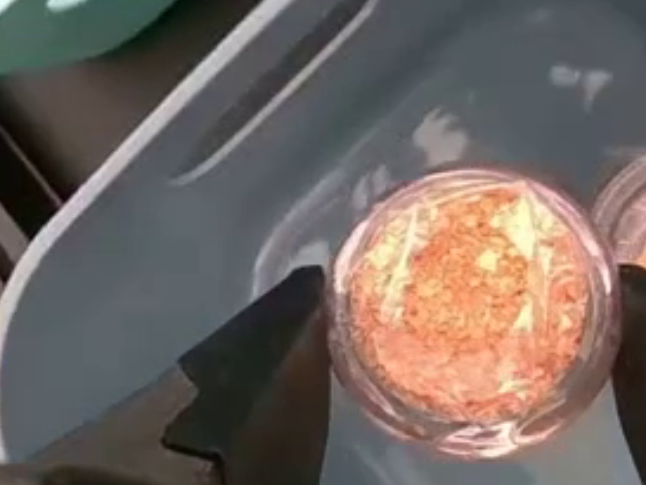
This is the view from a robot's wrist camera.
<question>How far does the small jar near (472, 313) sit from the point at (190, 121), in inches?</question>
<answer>2.2 in</answer>
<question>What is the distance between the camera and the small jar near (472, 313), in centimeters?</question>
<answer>9.5 cm</answer>
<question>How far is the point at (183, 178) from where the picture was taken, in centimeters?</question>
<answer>13.9 cm</answer>
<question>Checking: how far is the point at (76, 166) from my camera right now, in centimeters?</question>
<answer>20.8 cm</answer>
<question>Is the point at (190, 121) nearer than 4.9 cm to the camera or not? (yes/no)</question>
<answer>No</answer>
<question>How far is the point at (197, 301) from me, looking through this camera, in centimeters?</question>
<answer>17.7 cm</answer>
